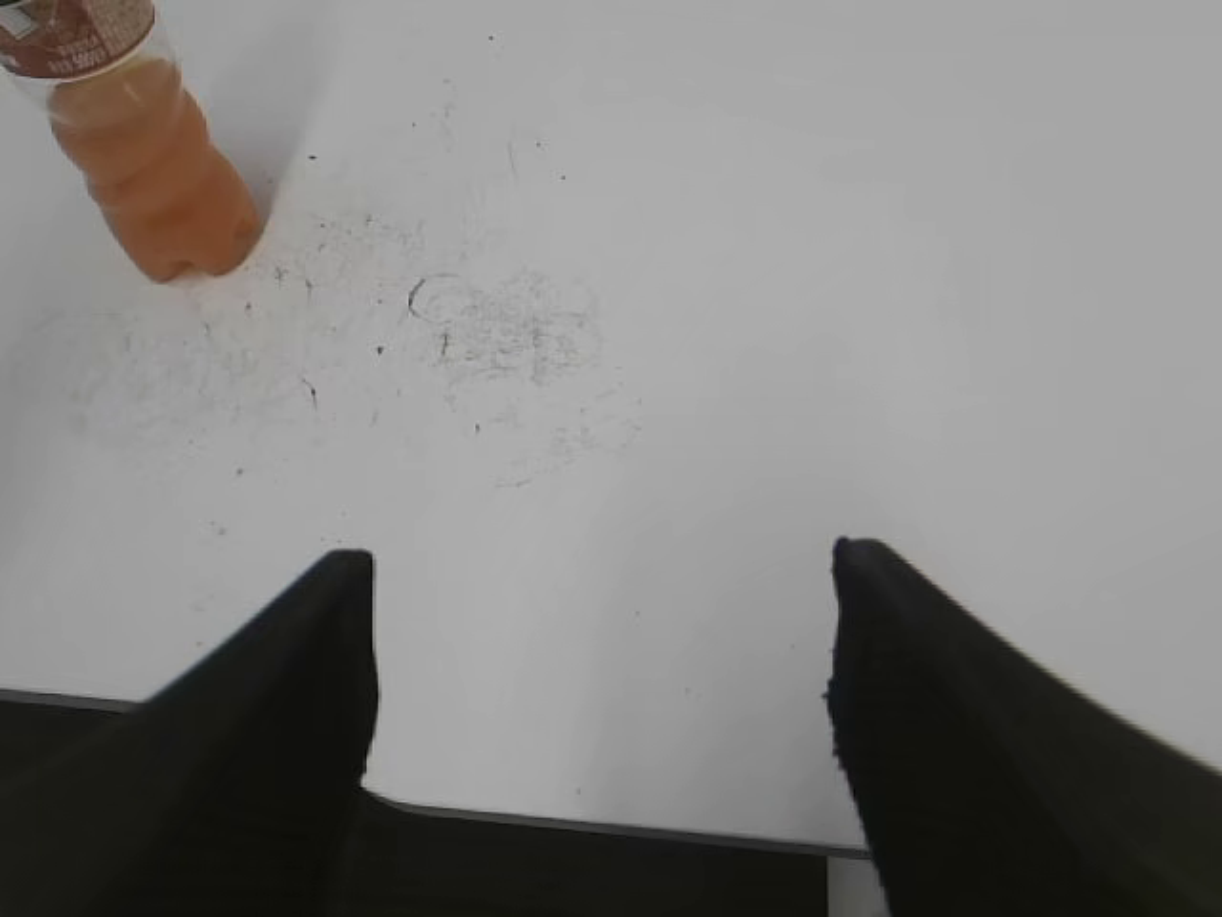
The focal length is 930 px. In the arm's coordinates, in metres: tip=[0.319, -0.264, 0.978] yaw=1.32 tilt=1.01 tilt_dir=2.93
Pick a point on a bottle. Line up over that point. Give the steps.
Bottle: at (144, 151)
Where the gripper would land: (640, 871)
Error right in the image ≈ -0.185 m
Error up in the image ≈ 0.252 m
Image right, in the arm's axes = (cos(yaw), sin(yaw)) = (cos(1.32), sin(1.32)) = (0.248, 0.969)
Image up, in the arm's axes = (-sin(yaw), cos(yaw)) = (-0.969, 0.248)
Move = error right × image right + error up × image up = -0.185 × (0.248, 0.969) + 0.252 × (-0.969, 0.248) = (-0.290, -0.117) m
New position = tip + move = (0.319, -0.264) + (-0.290, -0.117) = (0.029, -0.381) m
Length of the move = √((-0.290)² + (-0.117)²) = 0.313 m
Lined up already (within 0.02 m)? 0.313 ≥ 0.02, so no
